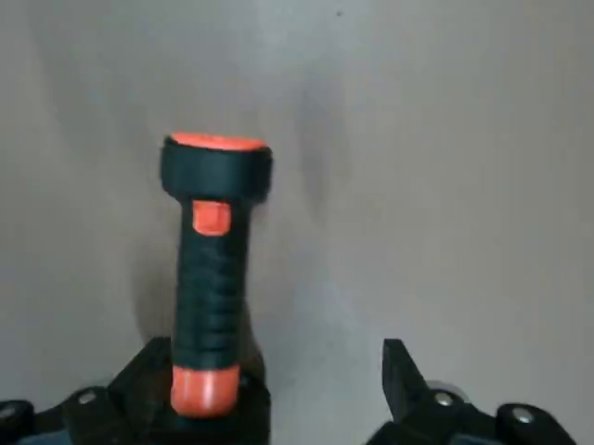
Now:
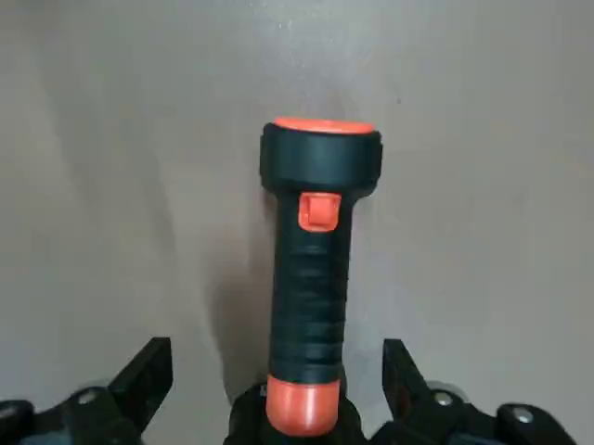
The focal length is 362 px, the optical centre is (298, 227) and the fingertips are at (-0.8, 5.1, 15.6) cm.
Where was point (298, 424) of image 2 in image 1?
[196, 406]
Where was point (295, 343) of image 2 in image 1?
[192, 333]
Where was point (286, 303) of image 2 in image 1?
[184, 297]
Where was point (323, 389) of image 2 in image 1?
[220, 375]
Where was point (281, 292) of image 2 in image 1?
[181, 286]
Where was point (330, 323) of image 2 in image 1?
[225, 315]
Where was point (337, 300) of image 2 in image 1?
[231, 296]
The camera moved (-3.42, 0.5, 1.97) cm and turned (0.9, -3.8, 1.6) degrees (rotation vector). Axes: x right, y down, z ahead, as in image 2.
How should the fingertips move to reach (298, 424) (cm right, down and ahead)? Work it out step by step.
In image 1: (196, 406)
Lens distortion: small
Without the rotation = (196, 406) rotated by (-0.9, 3.8, -1.6) degrees = (226, 413)
Disparity in x = 226 - 298 = -72 px
Pixels from centre = 226 - 298 = -72 px
Depth = (focal length * move right - pixels from centre * move ahead) / disparity = (362 * (-3.42) - (-72) * 1.97) / (-72) = (-1238.04 - (-141.84)) / (-72) = -1096.2 / (-72) = 15.2 cm
Right of the camera = (x - centre x) * depth / focal length = (298 - 298) * 15.2 / 362 = 0.0 cm
Down from the camera = (y - centre y) * depth / focal length = (424 - 227) * 15.2 / 362 = 8.3 cm
Offset = (right, down, depth) - fingertips = (0.0, 8.3, 15.2) - (-0.8, 5.1, 15.6) = (0.8, 3.2, -0.4) cm
Between the fingers? no
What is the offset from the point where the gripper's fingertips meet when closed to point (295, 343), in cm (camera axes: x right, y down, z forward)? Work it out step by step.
In image 1: (192, 333)
Lens distortion: small
Without the rotation = (192, 333) rotated by (-0.9, 3.8, -1.6) degrees = (220, 340)
Disparity in x = 220 - 295 = -75 px
Pixels from centre = 220 - 298 = -78 px
Depth = (focal length * move right - pixels from centre * move ahead) / disparity = (362 * (-3.42) - (-78) * 1.97) / (-75) = (-1238.04 - (-153.66)) / (-75) = -1084.38 / (-75) = 14.5 cm
Right of the camera = (x - centre x) * depth / focal length = (295 - 298) * 14.5 / 362 = -0.1 cm
Down from the camera = (y - centre y) * depth / focal length = (343 - 227) * 14.5 / 362 = 4.6 cm
Offset = (right, down, depth) - fingertips = (-0.1, 4.6, 14.5) - (-0.8, 5.1, 15.6) = (0.7, -0.5, -1.1) cm
Between the fingers? yes
